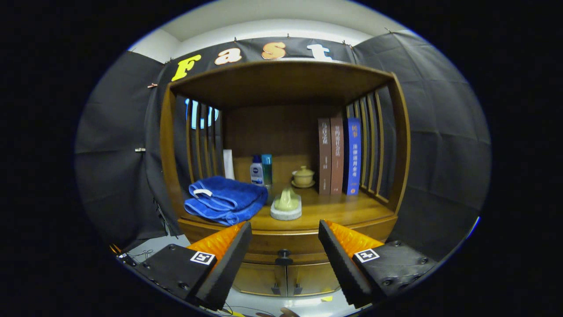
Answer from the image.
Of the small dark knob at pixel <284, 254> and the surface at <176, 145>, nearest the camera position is the small dark knob at pixel <284, 254>.
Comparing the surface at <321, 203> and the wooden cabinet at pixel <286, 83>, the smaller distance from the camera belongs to the wooden cabinet at pixel <286, 83>.
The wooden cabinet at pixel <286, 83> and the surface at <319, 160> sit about 0.269 metres from each other.
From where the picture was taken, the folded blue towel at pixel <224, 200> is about 0.300 metres away.
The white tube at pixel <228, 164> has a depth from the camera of 0.513 metres.
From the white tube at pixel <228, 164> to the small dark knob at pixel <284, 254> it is 0.405 metres.
